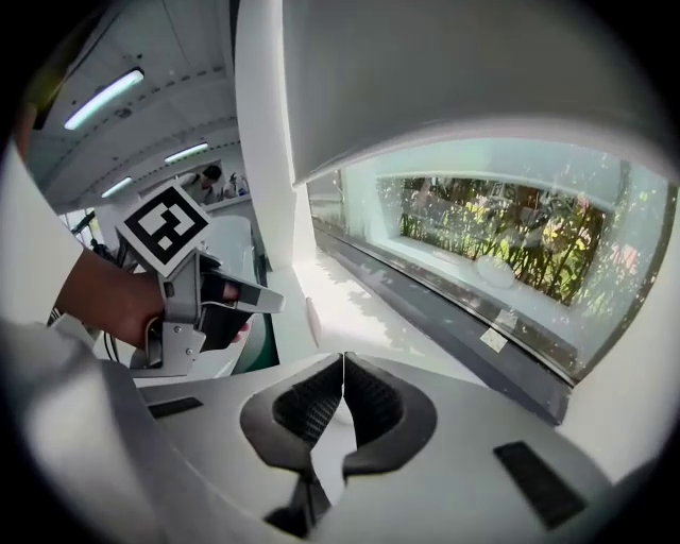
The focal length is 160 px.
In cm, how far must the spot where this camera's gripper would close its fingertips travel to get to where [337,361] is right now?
1.4

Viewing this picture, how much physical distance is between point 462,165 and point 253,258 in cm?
65.6

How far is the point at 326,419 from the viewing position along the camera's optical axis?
8.0 centimetres

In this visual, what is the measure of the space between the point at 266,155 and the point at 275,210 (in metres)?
0.204

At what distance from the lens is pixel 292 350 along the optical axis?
0.987 feet

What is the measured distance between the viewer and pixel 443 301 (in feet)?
1.026

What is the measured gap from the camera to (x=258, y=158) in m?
0.455

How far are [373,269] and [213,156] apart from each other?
6.622 m

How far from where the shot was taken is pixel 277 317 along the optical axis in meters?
0.393

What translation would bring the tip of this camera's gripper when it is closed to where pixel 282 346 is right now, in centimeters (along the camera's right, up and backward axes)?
(-11.5, -10.1, -20.1)

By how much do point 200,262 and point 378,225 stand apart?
2.269 feet

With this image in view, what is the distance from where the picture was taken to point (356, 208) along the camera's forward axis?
773mm

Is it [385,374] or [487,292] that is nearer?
[385,374]

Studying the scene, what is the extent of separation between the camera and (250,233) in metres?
0.735

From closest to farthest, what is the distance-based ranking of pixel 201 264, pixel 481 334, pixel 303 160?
1. pixel 201 264
2. pixel 481 334
3. pixel 303 160

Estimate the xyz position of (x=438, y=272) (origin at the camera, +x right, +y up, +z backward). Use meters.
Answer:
(0.267, 0.002, -0.400)

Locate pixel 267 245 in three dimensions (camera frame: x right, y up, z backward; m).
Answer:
(-0.291, 0.108, -0.603)

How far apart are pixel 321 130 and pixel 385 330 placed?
0.430 m

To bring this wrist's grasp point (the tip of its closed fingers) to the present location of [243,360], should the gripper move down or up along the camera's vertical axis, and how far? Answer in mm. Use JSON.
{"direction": "down", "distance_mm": 127}

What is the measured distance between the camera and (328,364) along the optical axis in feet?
0.284

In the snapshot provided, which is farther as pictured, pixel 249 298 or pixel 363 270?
pixel 363 270

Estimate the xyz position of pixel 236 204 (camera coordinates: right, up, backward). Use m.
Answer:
(-0.988, 0.653, -1.305)

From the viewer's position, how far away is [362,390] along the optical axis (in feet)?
0.262

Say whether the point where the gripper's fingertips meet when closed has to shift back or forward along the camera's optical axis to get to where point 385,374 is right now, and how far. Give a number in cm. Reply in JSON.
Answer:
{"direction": "back", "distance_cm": 3.3}

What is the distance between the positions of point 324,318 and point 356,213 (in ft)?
1.930

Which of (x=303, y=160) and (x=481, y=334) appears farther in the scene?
(x=303, y=160)

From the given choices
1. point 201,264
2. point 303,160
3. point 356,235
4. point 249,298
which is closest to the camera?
point 201,264
